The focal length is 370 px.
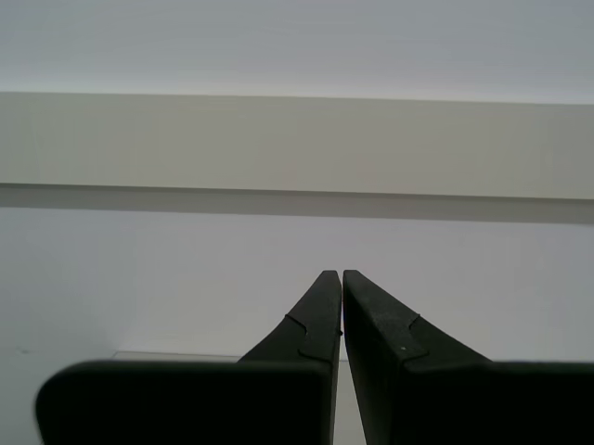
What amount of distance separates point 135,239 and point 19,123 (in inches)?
7.86

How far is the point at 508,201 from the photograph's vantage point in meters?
0.519

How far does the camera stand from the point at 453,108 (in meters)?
0.440

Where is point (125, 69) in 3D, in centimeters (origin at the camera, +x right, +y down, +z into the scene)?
(-22.8, -20.2, 46.1)

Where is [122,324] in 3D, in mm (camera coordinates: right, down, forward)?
(-287, 152, 575)

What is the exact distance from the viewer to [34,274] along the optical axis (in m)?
0.550

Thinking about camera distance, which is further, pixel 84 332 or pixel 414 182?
pixel 84 332

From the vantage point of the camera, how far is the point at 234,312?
57.1cm

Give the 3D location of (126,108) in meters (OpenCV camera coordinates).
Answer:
(-0.215, -0.145, 0.439)

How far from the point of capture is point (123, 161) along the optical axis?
0.460 m

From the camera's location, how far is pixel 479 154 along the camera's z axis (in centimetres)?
45.9

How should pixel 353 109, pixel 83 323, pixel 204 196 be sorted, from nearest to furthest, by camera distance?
pixel 353 109 < pixel 204 196 < pixel 83 323

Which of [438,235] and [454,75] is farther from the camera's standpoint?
[438,235]

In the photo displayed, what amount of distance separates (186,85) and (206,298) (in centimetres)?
30.7

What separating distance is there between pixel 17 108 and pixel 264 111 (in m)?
0.299

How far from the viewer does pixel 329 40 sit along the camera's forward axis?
454 millimetres

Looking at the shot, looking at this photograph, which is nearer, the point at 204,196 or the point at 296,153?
the point at 296,153

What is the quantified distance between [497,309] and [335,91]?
418 millimetres

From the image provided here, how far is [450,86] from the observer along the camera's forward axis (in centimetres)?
46.9

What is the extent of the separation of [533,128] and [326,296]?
48.2 cm

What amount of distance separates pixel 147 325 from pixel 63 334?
137mm

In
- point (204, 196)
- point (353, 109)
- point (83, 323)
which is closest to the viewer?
point (353, 109)

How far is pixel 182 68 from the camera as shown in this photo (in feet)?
1.516
